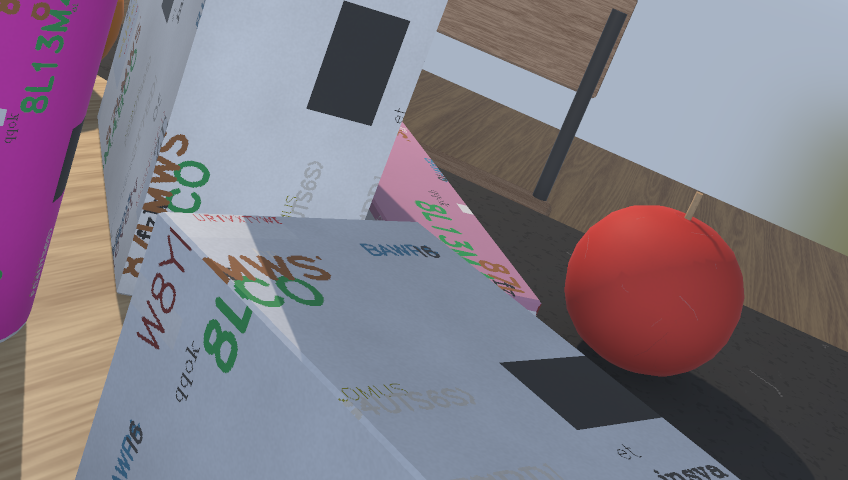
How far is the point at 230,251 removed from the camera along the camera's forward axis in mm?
230

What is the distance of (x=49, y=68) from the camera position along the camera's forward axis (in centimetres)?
26.1

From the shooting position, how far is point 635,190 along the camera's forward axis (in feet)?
14.334

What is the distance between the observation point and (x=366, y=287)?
0.780ft

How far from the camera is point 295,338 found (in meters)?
0.207

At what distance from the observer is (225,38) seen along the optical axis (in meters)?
0.320

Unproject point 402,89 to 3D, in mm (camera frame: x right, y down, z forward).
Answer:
(-6, -43, 341)

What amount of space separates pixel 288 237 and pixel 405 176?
190 mm

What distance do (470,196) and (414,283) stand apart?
0.308m

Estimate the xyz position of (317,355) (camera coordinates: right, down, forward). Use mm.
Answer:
(-18, 20, 204)

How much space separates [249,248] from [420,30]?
12.2cm

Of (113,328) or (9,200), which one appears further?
(113,328)

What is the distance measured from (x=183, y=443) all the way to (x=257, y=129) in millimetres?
128

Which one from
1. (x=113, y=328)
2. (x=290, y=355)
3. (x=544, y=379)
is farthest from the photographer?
(x=113, y=328)

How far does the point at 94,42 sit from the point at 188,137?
62 mm

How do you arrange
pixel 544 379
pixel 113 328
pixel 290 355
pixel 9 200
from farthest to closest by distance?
1. pixel 113 328
2. pixel 9 200
3. pixel 544 379
4. pixel 290 355

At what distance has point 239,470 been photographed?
0.214 metres

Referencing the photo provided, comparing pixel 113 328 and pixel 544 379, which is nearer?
pixel 544 379

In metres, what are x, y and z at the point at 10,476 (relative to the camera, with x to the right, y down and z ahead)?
(-0.089, 0.051, 0.256)

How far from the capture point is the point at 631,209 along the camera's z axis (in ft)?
1.392

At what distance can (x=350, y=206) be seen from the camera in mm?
354

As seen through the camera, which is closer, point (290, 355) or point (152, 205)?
point (290, 355)

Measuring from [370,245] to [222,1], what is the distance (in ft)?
0.314
